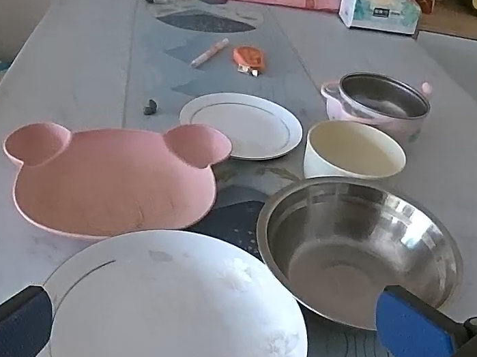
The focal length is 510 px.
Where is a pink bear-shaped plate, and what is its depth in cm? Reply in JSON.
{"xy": [112, 182], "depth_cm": 52.4}
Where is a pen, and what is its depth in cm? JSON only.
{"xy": [209, 52], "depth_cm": 82.4}
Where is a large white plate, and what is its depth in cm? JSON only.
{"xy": [177, 328], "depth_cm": 38.5}
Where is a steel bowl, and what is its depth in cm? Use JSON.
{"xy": [357, 260], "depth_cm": 48.0}
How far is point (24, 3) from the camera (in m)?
1.284
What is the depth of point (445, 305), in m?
0.370
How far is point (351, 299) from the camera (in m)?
0.439
